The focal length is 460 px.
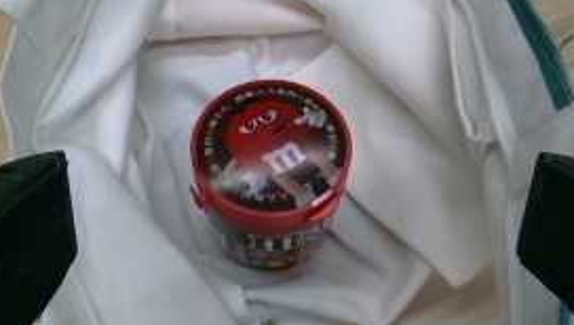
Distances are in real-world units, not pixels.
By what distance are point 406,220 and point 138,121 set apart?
15.2 cm

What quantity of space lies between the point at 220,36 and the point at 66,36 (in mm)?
96

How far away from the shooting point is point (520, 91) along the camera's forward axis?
0.193m

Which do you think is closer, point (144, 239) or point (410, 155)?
point (144, 239)

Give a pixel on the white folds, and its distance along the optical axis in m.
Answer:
[393,171], 0.250 m

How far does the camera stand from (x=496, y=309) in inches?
9.11

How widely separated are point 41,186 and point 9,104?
0.131m

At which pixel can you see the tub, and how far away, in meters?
[296, 252], 0.201 meters

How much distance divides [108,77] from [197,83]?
0.206 feet

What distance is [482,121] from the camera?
0.204 meters

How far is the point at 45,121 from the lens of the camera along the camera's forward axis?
205 mm

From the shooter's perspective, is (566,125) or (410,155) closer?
(566,125)

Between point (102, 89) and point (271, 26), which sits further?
point (271, 26)

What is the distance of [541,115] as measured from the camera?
181mm

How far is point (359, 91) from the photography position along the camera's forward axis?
272mm

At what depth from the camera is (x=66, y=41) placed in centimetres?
21.3

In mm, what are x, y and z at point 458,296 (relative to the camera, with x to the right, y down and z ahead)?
(86, 67, 233)

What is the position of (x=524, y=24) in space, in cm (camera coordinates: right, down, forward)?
(10.1, -5.9, 20.0)

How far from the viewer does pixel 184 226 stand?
246 mm
